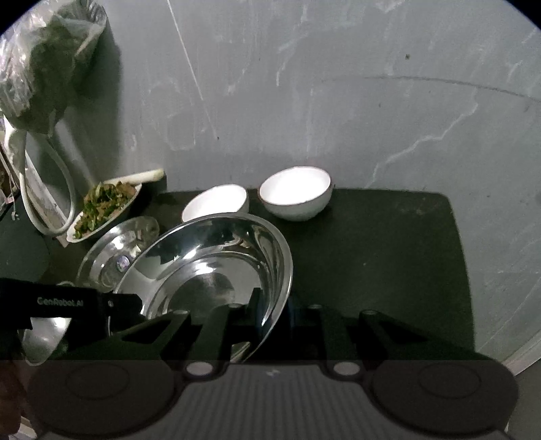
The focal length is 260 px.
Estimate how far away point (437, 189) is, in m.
0.24
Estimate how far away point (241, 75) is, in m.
0.25
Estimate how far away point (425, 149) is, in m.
0.22
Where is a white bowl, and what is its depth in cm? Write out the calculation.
Position in the image: (296, 193)
Endpoints: (264, 205), (331, 182)
Size in pixels = sqrt((331 - 264)^2 + (205 - 182)^2) = 71 px
True size ≈ 7.4 cm
Depth = focal length * true size / size in pixels = 260 * 7.4 / 71 = 27.1 cm
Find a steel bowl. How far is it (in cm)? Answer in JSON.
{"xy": [211, 262], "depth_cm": 20.5}
